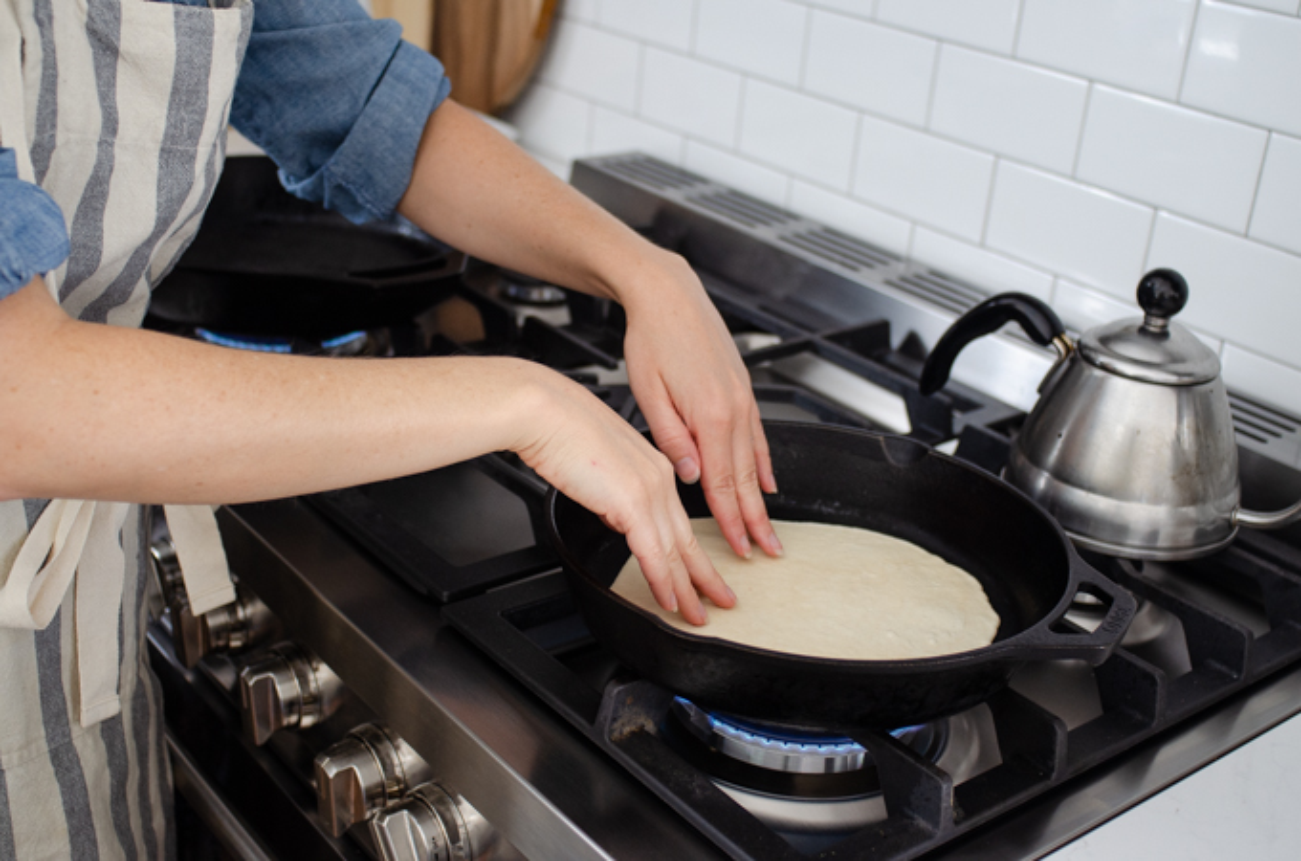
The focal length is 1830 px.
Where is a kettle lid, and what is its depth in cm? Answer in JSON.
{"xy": [1152, 339], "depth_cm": 108.7}
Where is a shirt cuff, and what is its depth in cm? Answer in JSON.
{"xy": [379, 142], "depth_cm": 115.9}
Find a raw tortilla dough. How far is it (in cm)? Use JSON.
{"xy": [837, 596], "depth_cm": 105.5}
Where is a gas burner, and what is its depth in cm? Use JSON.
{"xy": [815, 768], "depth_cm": 96.1}
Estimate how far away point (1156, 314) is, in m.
1.084
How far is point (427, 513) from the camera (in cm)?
118.6
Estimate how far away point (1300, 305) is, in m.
1.230
